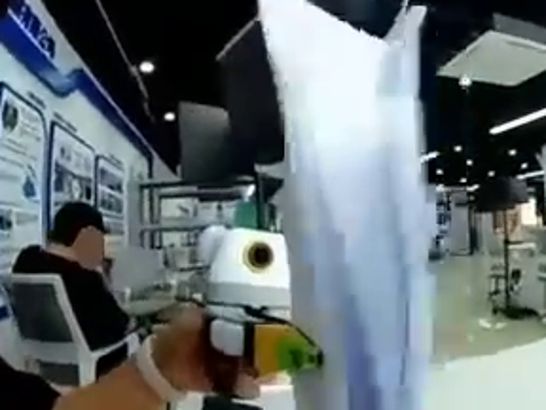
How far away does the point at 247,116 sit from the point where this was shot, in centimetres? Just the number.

114

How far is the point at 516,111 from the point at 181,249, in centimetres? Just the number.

473

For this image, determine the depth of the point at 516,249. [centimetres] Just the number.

402

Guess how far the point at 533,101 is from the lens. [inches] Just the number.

163

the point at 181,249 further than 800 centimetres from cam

no

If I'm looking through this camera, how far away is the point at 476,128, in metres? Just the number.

4.81

